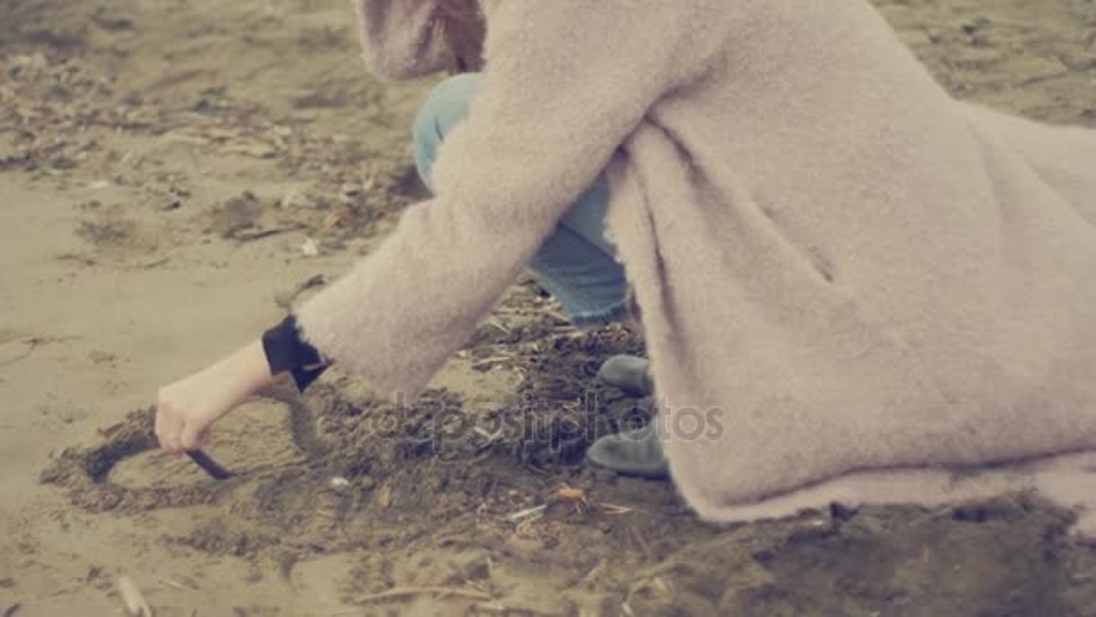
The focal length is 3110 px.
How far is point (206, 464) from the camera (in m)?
3.181
